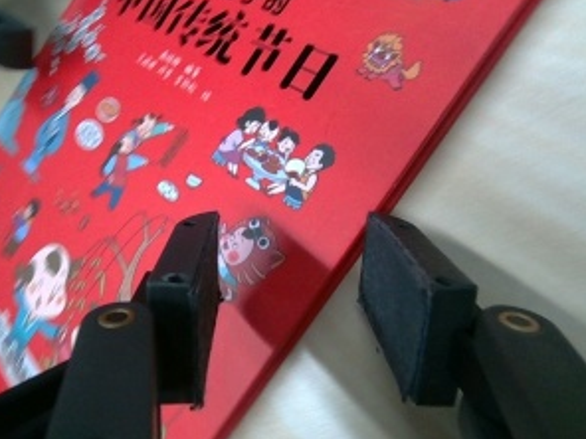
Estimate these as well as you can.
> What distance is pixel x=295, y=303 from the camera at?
~10 cm
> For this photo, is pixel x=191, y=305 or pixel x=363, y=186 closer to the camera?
pixel x=191, y=305
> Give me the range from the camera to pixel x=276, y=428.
~11 cm
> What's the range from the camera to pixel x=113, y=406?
~5 cm
